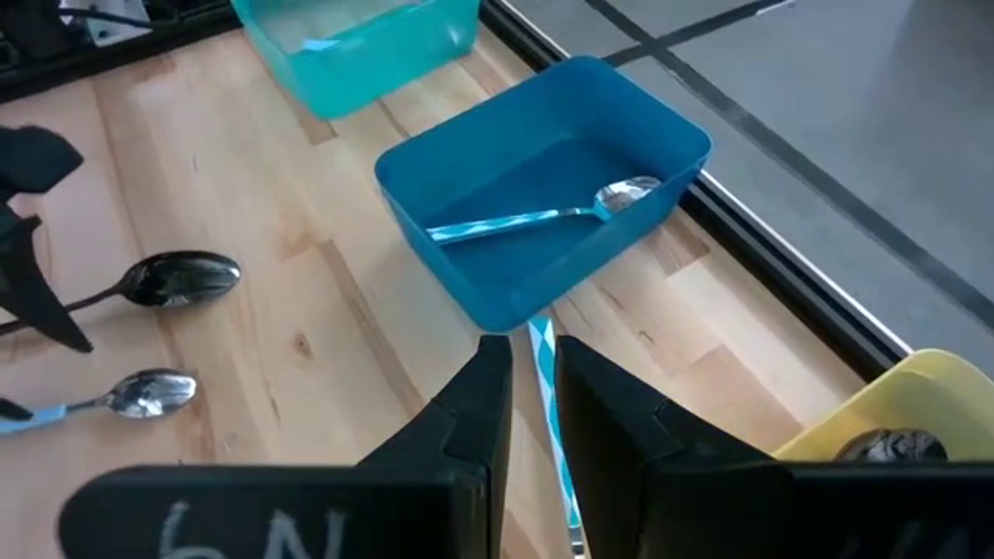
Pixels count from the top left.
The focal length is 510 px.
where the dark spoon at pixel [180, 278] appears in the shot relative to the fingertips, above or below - Above.
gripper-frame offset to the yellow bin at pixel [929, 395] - Right by 197 mm; down by 82 mm; forward by 108 mm.
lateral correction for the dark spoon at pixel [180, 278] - Left.
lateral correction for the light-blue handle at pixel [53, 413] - Left.
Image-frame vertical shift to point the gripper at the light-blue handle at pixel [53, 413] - Down.
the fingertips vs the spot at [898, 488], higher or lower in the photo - Higher.
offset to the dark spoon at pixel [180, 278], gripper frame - Left by 217 mm; down by 62 mm; forward by 211 mm.
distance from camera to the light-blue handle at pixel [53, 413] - 286 mm.
